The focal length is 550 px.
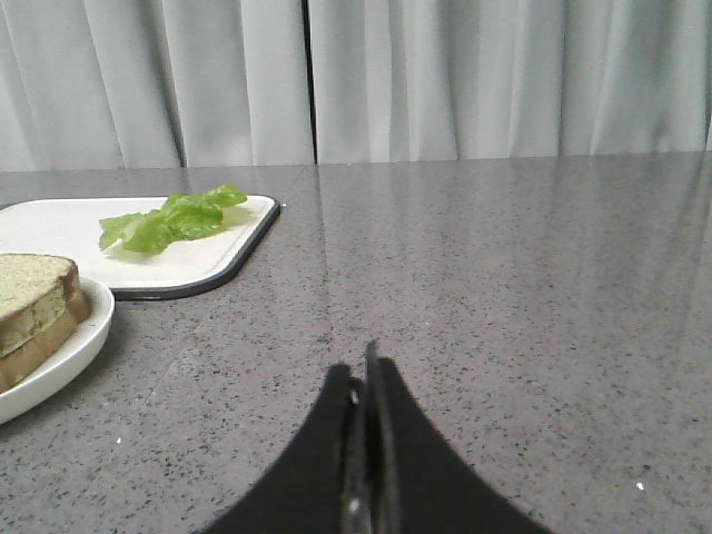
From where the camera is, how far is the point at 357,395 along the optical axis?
0.098m

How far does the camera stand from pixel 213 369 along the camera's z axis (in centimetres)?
30.7

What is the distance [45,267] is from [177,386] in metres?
0.134

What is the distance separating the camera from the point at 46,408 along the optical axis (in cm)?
28.1

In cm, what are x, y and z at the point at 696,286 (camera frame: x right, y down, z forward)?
(23.3, 2.2, 37.4)

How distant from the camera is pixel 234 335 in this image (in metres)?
0.341

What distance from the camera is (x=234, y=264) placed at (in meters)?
0.429

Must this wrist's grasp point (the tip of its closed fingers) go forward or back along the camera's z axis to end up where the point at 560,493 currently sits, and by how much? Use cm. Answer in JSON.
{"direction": "forward", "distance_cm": 10.0}

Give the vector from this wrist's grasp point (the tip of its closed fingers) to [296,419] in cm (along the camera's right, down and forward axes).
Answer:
(-3.0, 4.8, 14.8)

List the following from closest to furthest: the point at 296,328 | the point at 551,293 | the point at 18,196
the point at 296,328, the point at 551,293, the point at 18,196

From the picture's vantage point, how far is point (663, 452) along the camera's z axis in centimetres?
23.4

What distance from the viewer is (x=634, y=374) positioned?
0.286 m

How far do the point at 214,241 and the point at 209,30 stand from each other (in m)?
0.385

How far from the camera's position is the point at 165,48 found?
744 mm

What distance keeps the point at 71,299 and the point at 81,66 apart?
532 mm

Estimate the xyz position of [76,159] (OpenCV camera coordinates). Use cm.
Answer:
(-40.4, -13.8, 80.8)

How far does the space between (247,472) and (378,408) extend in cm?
16.5

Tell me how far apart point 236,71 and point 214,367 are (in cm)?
55.0

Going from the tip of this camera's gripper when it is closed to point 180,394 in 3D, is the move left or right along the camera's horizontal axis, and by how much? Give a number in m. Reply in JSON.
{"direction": "left", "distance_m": 0.093}

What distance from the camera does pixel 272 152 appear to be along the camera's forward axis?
2.573 ft

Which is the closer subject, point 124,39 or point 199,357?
point 199,357

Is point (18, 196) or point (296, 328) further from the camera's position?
point (18, 196)

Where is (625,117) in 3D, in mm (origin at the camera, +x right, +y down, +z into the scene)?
(361, -181, 730)

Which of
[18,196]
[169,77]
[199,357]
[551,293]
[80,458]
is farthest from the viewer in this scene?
[169,77]

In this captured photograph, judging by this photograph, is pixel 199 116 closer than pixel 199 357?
No

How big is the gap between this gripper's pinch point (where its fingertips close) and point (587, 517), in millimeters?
139

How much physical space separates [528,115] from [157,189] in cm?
49.0
